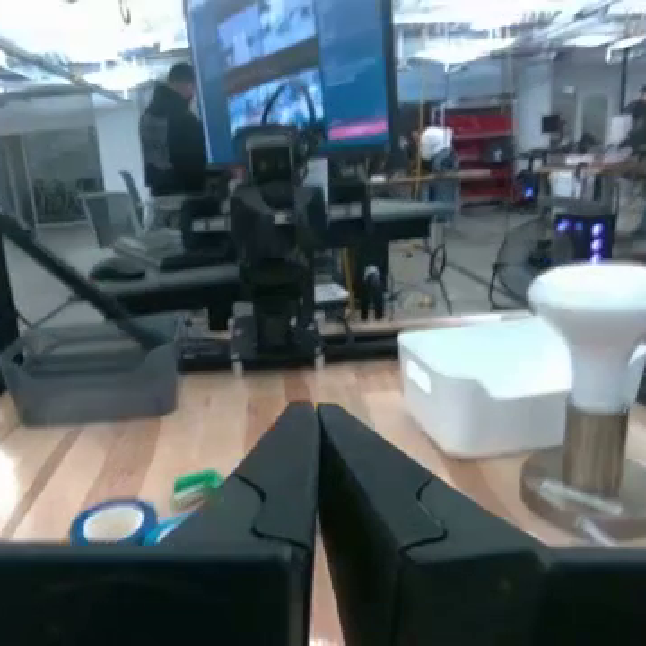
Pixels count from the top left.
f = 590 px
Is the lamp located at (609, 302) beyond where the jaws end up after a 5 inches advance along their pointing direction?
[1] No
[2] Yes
2
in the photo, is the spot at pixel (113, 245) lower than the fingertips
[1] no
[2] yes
1
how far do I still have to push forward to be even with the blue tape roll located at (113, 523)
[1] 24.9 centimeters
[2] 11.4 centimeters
1
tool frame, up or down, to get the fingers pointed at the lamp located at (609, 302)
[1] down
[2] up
1
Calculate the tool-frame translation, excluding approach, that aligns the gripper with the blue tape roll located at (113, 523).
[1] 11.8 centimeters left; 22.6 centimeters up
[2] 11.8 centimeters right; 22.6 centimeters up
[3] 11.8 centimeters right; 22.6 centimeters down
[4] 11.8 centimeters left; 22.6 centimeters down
4
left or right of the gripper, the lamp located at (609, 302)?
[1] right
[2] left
1
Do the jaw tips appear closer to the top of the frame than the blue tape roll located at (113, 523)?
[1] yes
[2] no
1
